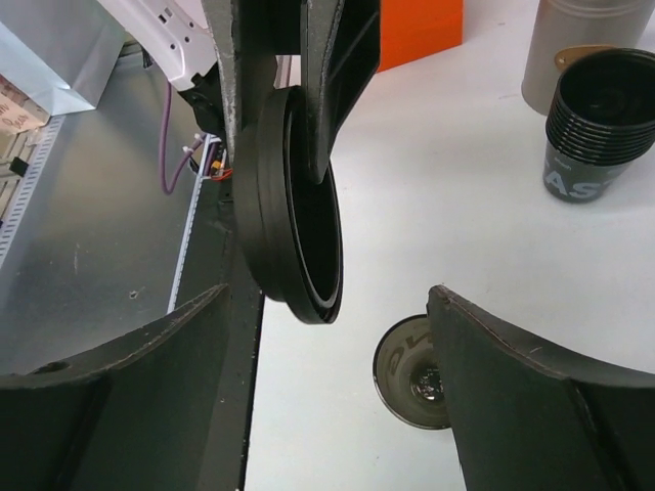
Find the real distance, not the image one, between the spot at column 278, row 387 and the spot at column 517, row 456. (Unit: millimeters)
385 mm
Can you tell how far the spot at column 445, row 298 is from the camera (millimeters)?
130 mm
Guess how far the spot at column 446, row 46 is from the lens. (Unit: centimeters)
57.7 cm
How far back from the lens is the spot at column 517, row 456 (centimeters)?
7.8 cm
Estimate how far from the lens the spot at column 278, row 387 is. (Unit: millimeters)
435 mm
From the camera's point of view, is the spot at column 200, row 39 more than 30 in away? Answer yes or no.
No
